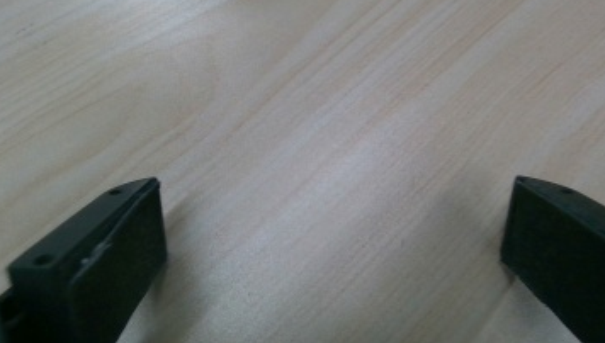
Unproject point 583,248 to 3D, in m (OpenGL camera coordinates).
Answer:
(0.049, -0.013, -0.064)

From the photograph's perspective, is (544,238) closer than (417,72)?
Yes

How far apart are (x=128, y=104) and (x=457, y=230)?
0.107 meters

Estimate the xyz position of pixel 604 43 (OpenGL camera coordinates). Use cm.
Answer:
(10.6, 4.5, -12.9)

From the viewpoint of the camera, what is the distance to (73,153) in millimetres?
111

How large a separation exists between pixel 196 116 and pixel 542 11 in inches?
5.14

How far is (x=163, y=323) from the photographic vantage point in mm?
94

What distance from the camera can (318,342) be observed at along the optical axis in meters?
0.092

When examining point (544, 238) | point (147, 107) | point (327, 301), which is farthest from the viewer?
point (147, 107)

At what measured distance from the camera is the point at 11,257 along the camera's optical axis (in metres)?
0.100

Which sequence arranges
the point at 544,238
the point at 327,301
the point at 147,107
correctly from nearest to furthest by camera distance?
the point at 544,238 → the point at 327,301 → the point at 147,107

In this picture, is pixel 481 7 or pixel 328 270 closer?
pixel 328 270

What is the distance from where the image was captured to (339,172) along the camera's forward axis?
10.9cm

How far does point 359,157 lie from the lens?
0.111 meters

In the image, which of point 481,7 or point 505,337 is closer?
point 505,337

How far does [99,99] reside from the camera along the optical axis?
4.65 inches

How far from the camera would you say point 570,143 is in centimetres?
11.3

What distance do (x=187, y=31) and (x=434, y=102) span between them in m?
0.088

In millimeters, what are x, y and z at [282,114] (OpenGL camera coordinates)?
(-6, 18, -117)

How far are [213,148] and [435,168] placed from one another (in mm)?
67

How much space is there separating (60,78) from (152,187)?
0.070 m

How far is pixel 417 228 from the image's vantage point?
103 mm

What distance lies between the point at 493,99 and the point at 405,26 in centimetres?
4.0
